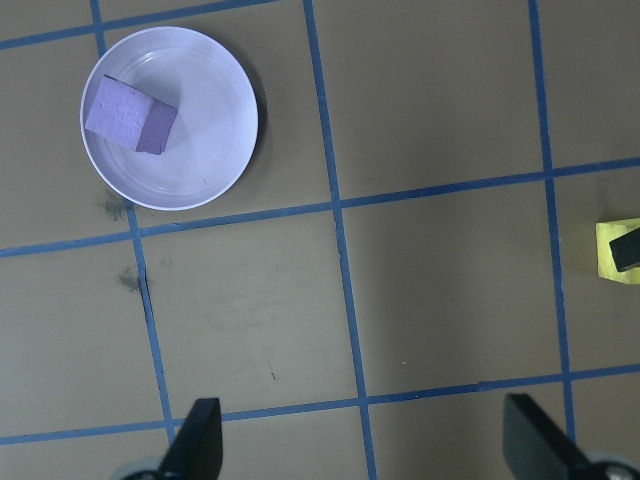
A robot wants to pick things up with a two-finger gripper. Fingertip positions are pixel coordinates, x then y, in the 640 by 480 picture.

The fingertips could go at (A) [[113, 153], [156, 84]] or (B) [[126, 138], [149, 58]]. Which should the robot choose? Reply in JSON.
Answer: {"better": "A", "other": "finger_hits_object"}

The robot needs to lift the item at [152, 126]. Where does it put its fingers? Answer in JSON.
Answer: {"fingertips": [[111, 149], [156, 86]]}

